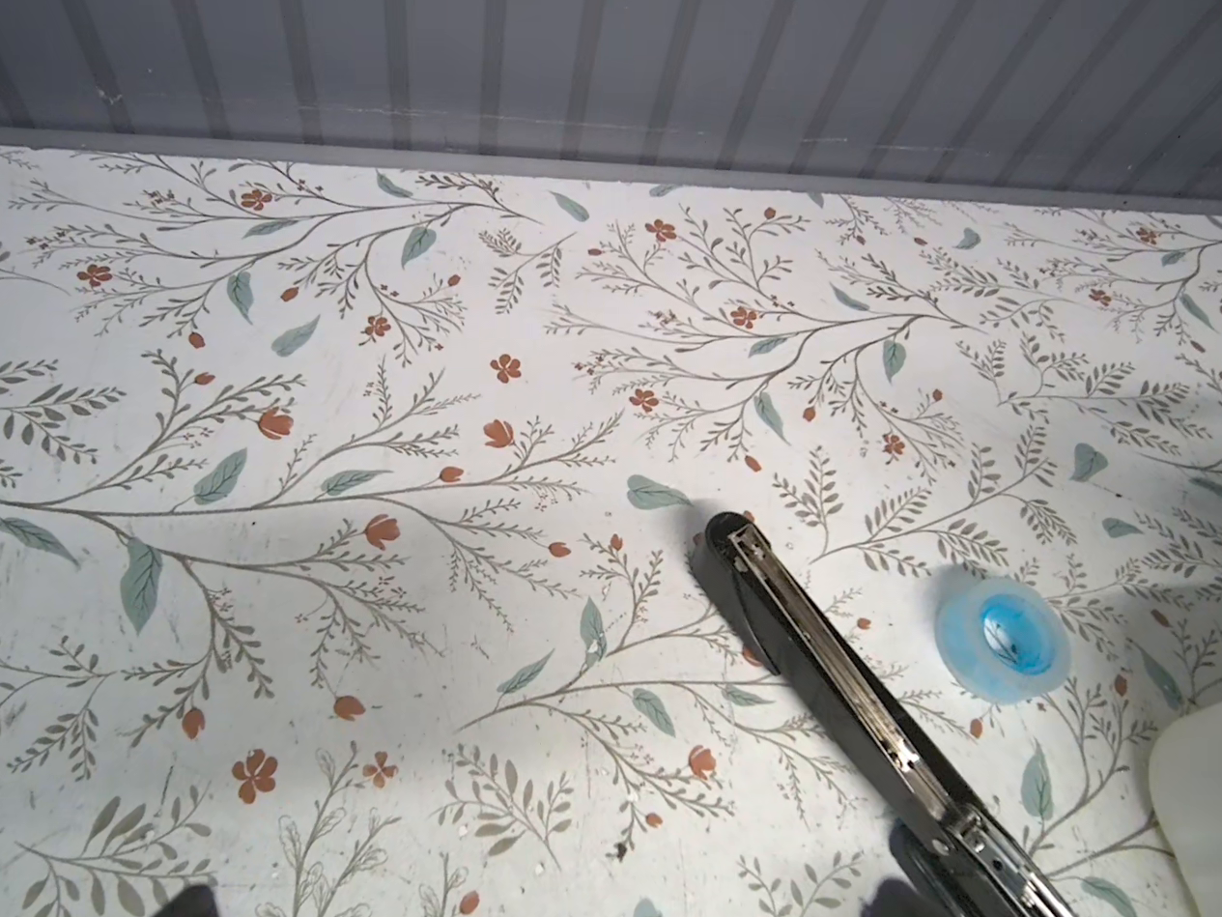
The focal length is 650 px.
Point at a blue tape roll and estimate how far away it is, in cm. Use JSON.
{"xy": [1001, 637], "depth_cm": 30.5}
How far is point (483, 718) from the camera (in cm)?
26.4
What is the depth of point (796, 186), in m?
0.446
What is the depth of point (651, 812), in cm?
25.7
